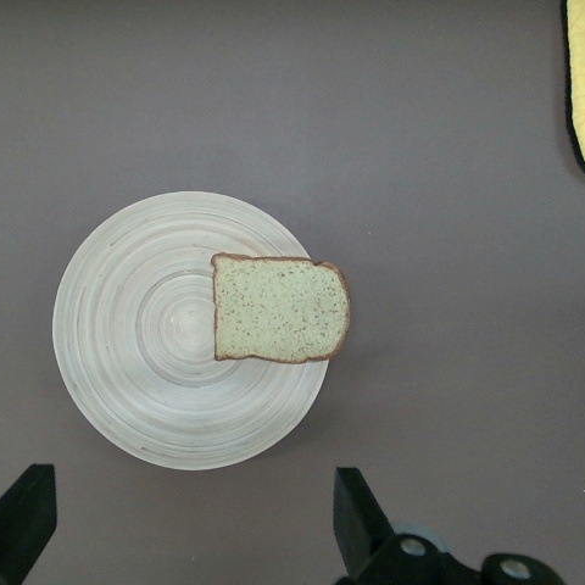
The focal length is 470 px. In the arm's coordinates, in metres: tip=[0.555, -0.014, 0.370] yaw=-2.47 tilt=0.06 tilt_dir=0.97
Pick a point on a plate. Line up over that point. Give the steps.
Plate: at (143, 374)
Where the gripper would land: (235, 322)
Error right in the image ≈ -0.106 m
Error up in the image ≈ -0.061 m
Image right, in the arm's axes = (cos(yaw), sin(yaw)) = (cos(-2.47), sin(-2.47)) = (-0.783, -0.622)
Image up, in the arm's axes = (-sin(yaw), cos(yaw)) = (0.622, -0.783)
Move = error right × image right + error up × image up = -0.106 × (-0.783, -0.622) + (-0.061) × (0.622, -0.783) = (0.045, 0.114) m
Target = tip + move = (0.555, -0.014) + (0.045, 0.114) = (0.600, 0.100) m
Length of the move = √(0.045² + 0.114²) = 0.123 m
Already lined up (within 0.02 m)? 0.123 ≥ 0.02, so no
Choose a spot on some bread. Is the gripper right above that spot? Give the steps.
Bread: at (280, 307)
Where the gripper would land: (235, 322)
Error right in the image ≈ 0.047 m
Error up in the image ≈ 0.017 m
Image right, in the arm's axes = (cos(yaw), sin(yaw)) = (cos(-2.47), sin(-2.47)) = (-0.783, -0.622)
Image up, in the arm's axes = (-sin(yaw), cos(yaw)) = (0.622, -0.783)
Move = error right × image right + error up × image up = 0.047 × (-0.783, -0.622) + 0.017 × (0.622, -0.783) = (-0.026, -0.043) m
Target = tip + move = (0.555, -0.014) + (-0.026, -0.043) = (0.529, -0.057) m
Length of the move = √((-0.026)² + (-0.043)²) = 0.050 m
Lined up (within 0.02 m)? 0.050 ≥ 0.02, so no
